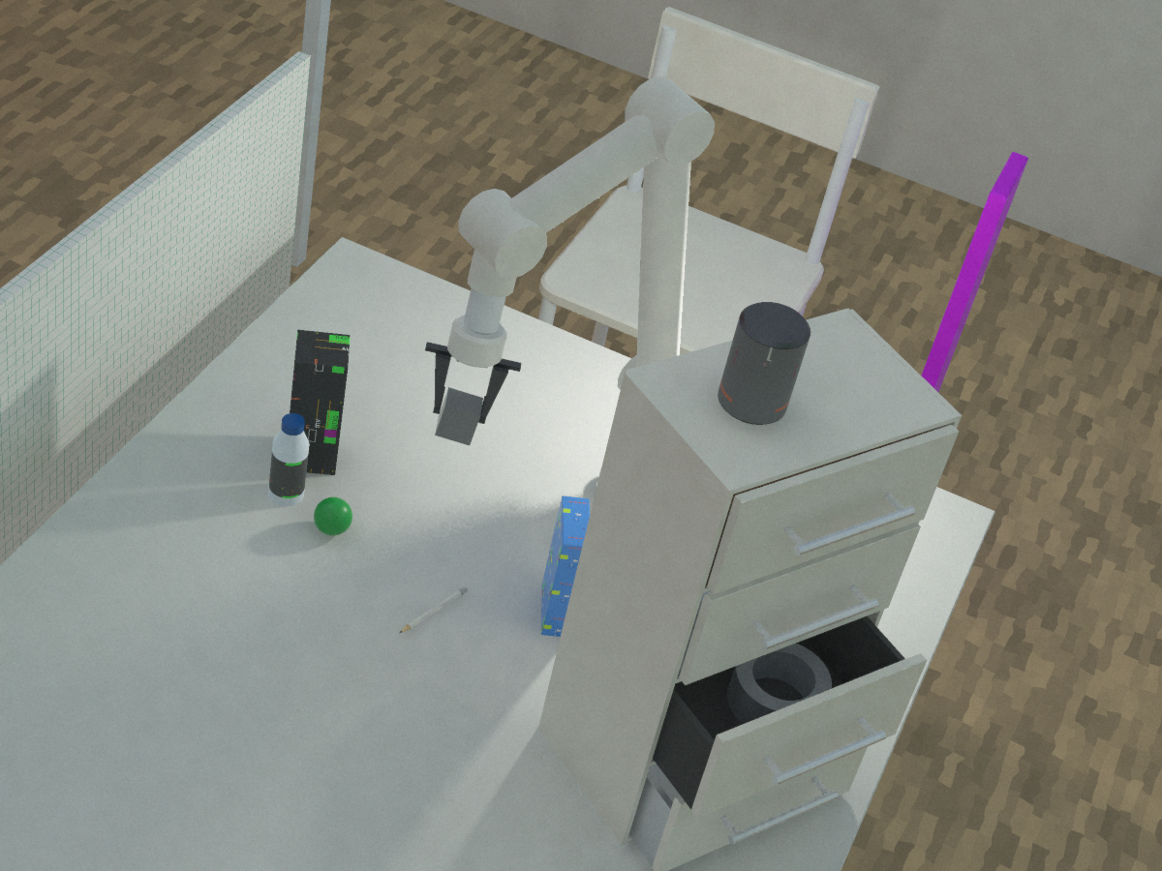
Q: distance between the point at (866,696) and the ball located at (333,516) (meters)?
0.8
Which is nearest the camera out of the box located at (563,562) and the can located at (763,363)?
can
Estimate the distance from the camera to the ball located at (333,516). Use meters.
2.6
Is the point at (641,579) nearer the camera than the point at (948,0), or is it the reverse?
point at (641,579)
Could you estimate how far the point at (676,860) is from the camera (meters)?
2.3
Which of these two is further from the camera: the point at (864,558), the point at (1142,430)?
point at (1142,430)
